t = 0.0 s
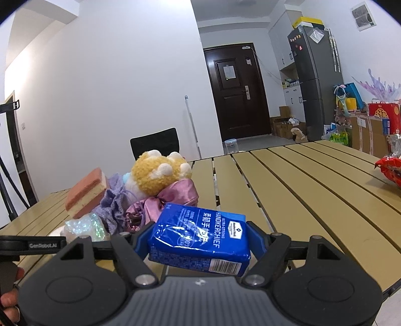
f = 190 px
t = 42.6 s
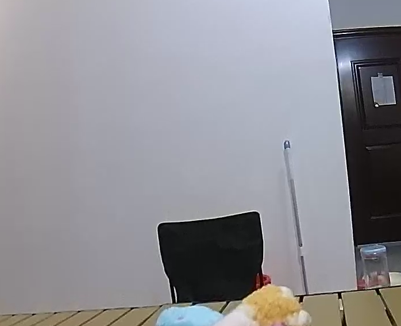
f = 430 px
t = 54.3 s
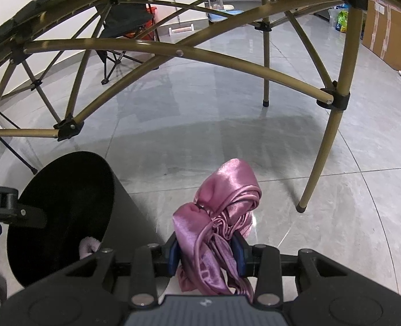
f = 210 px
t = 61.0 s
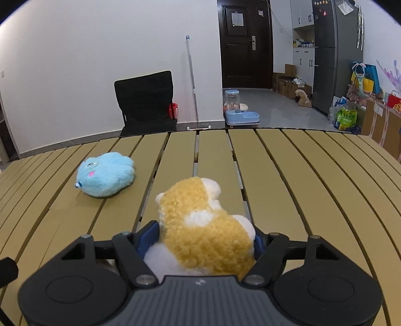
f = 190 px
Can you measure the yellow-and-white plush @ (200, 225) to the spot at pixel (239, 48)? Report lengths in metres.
3.89 m
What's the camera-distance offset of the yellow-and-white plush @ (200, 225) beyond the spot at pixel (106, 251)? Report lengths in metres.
0.02 m
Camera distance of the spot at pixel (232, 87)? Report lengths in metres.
3.40 m
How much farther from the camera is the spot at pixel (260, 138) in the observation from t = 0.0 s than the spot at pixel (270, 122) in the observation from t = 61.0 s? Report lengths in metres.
1.84 m
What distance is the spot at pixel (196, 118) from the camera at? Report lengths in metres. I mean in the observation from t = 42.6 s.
1.97 m
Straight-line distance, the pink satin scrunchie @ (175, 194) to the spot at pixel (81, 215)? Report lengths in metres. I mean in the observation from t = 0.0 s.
0.14 m
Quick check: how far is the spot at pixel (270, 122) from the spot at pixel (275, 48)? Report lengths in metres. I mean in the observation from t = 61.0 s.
2.41 m
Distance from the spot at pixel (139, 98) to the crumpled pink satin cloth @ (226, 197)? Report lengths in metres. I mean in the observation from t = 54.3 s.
0.88 m
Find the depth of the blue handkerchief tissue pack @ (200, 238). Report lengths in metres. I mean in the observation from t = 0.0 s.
0.12 m
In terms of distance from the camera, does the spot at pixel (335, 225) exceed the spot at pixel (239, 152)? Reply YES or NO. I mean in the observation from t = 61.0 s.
NO
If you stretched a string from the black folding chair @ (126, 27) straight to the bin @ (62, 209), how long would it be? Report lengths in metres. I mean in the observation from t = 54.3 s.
1.10 m
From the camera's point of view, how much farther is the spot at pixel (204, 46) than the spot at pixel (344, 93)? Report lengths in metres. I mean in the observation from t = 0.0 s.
1.73 m
